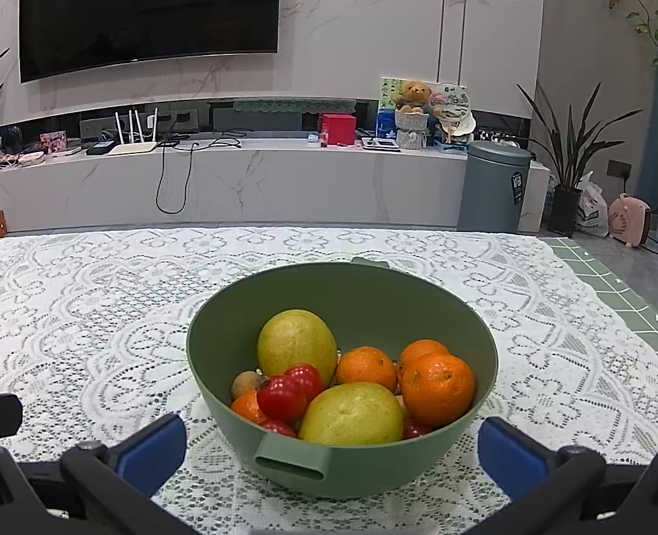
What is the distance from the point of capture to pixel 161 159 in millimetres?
1699

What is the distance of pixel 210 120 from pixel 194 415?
1.85m

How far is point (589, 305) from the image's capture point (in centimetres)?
49.0

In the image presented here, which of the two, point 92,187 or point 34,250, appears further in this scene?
point 92,187

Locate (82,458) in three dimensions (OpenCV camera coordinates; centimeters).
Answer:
(-5.0, 3.7, 7.6)

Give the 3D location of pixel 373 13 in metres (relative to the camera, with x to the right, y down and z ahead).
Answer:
(0.186, -1.097, 1.725)

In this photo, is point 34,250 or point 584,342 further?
point 34,250

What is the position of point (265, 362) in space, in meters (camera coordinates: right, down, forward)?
(-0.045, 0.066, 0.310)

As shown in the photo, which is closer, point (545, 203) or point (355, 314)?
point (355, 314)

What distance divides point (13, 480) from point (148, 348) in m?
0.34

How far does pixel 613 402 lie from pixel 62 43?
7.268 ft

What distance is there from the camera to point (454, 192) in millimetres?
1818

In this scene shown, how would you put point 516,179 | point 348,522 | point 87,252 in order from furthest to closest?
point 516,179, point 87,252, point 348,522

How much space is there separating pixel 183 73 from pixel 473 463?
76.46 inches

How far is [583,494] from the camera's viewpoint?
69 mm

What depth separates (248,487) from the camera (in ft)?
0.84

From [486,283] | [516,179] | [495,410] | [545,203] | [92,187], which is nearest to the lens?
[495,410]

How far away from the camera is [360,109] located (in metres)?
1.94

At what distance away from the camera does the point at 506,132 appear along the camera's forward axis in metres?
1.98

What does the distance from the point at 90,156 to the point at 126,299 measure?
1.55m

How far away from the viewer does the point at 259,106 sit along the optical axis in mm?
1927

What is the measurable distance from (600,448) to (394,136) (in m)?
1.78

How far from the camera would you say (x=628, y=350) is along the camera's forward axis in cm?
39.9
